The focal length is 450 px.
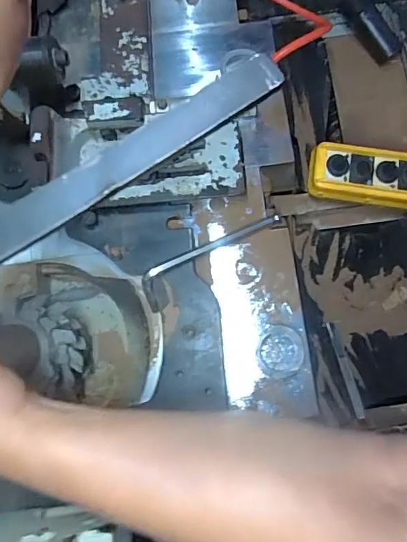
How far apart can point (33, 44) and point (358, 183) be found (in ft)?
1.273

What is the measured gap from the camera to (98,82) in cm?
55.2

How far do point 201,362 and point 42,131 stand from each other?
0.947 ft

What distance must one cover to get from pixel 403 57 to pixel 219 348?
481mm

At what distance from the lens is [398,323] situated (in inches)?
23.94

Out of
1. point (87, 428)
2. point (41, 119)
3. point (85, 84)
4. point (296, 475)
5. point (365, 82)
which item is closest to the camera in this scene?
point (296, 475)

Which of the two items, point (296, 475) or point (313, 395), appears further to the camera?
point (313, 395)

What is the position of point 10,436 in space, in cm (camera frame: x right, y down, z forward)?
(-11.7, 9.9, 30.6)

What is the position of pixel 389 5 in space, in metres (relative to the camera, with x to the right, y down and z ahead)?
(0.272, -0.388, 0.597)

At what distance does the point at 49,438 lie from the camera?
30.9 cm

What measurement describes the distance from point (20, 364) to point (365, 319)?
0.431 m

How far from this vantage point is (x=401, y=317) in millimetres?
609

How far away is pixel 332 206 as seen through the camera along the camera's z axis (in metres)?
0.581

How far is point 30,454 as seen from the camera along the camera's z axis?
30.7 cm

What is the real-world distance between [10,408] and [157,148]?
0.195 m

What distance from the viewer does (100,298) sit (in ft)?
1.920

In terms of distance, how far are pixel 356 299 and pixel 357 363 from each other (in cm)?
9.5

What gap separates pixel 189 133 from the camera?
9.64 inches

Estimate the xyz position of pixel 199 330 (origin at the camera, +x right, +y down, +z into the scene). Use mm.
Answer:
(-3, 62, 508)

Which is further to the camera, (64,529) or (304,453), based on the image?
(64,529)

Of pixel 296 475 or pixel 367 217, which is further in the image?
pixel 367 217

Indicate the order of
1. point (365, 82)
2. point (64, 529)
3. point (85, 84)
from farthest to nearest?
point (365, 82) → point (85, 84) → point (64, 529)

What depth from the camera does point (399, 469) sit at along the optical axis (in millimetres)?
279
